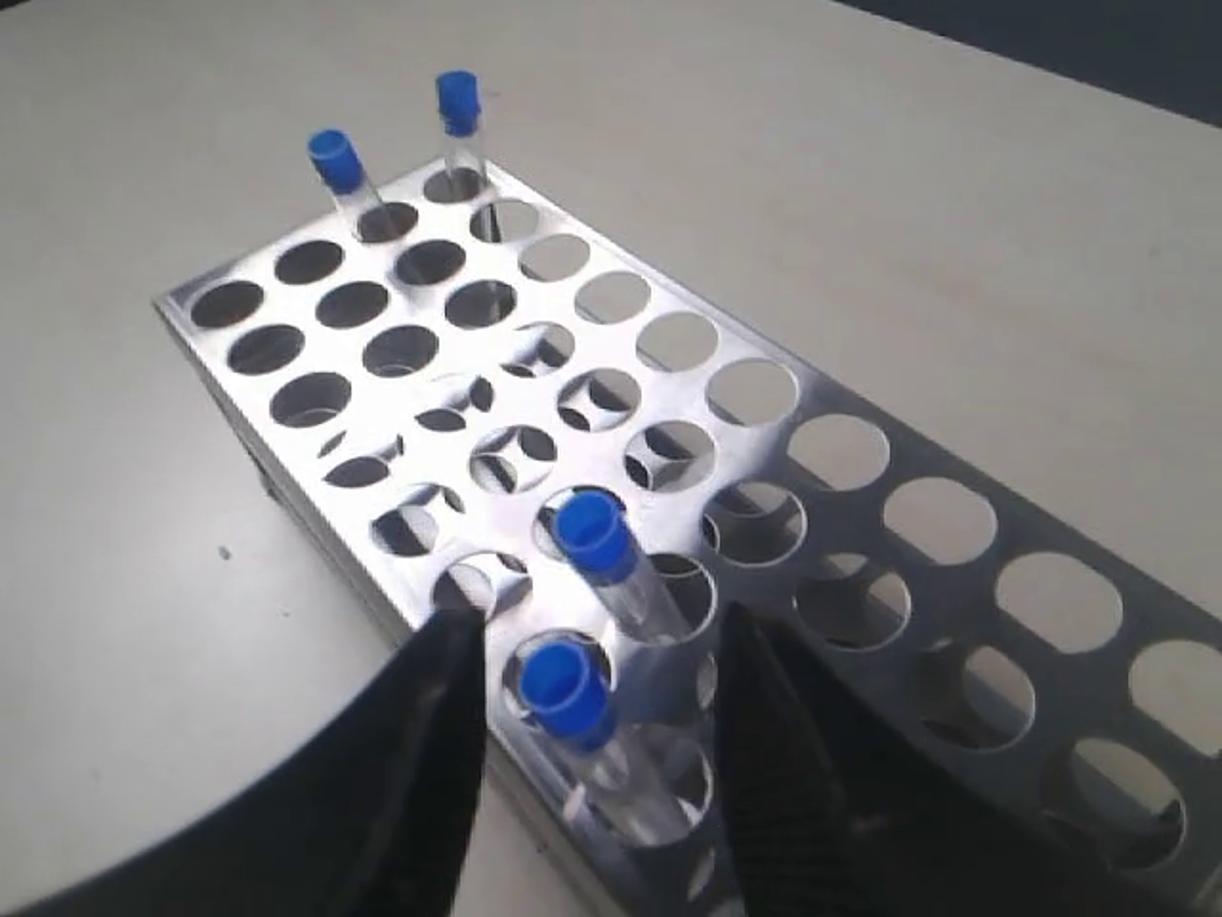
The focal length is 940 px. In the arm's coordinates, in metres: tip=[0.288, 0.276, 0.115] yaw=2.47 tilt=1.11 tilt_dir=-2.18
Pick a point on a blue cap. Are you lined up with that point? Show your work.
Blue cap: pixel (333, 153)
Going straight down, the gripper lands at: (639, 822)
Gap right in the image ≈ -0.076 m
Gap up in the image ≈ 0.166 m
Image right, in the arm's axes = (cos(yaw), sin(yaw)) = (cos(2.47), sin(2.47)) = (-0.783, 0.622)
Image up, in the arm's axes = (-sin(yaw), cos(yaw)) = (-0.622, -0.783)
Move = gap right × image right + gap up × image up = -0.076 × (-0.783, 0.622) + 0.166 × (-0.622, -0.783) = (-0.044, -0.177) m
Target = tip + move = (0.288, 0.276) + (-0.044, -0.177) = (0.244, 0.099) m
Distance to move = √((-0.044)² + (-0.177)²) = 0.182 m
Lined up (within 0.02 m)? 0.182 ≥ 0.02, so no
